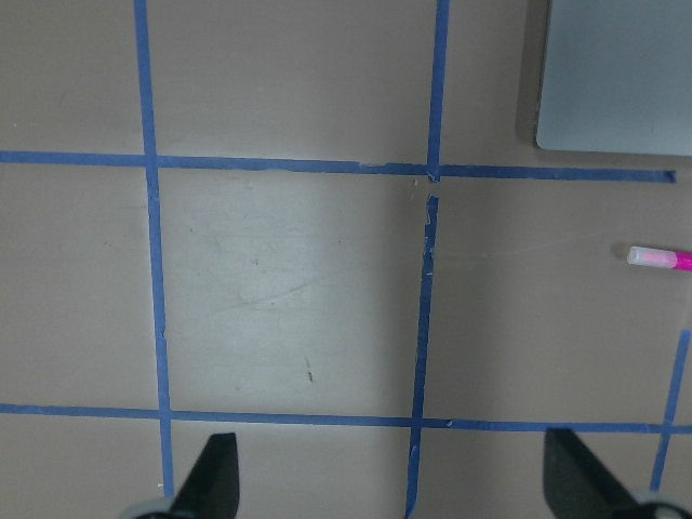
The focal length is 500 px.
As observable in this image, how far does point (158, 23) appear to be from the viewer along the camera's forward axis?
1.325 feet

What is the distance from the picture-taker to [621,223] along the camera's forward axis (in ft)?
1.438

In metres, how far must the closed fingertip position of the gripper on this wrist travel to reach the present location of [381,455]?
0.363

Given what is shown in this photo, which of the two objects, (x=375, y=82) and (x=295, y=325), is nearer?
(x=375, y=82)

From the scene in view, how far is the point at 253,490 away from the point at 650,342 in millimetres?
410

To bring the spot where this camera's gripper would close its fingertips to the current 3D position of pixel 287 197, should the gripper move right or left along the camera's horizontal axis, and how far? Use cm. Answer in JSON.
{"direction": "left", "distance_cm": 6.6}

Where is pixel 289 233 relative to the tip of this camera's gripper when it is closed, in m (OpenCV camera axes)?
(-0.065, -0.083, 0.284)

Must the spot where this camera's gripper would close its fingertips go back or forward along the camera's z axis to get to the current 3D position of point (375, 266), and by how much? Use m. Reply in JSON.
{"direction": "forward", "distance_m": 0.290}

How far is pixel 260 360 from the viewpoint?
474 millimetres

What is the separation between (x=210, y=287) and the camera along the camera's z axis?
457 millimetres

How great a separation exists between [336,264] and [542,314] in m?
0.194

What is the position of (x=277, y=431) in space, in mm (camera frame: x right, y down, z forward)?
(-70, 167, 492)

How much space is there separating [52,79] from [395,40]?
28.5 centimetres

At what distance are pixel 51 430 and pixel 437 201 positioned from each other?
43.5 centimetres

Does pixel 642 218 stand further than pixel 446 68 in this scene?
Yes

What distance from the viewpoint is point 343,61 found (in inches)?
16.13

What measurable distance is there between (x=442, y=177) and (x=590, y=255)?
0.494 feet

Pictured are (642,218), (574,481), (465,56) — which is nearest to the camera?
(574,481)

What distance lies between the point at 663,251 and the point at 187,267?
42.1 centimetres

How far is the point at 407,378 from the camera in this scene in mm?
477

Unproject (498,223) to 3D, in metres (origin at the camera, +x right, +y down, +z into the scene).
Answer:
(0.132, -0.034, 0.440)

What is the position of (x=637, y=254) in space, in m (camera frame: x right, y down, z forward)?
(0.250, -0.006, 0.435)

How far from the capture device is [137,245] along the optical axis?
44.8cm

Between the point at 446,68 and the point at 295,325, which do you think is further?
the point at 295,325

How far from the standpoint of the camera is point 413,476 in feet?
1.647

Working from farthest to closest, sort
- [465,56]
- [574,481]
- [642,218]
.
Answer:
[642,218]
[465,56]
[574,481]

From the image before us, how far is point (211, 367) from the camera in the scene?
1.561 ft
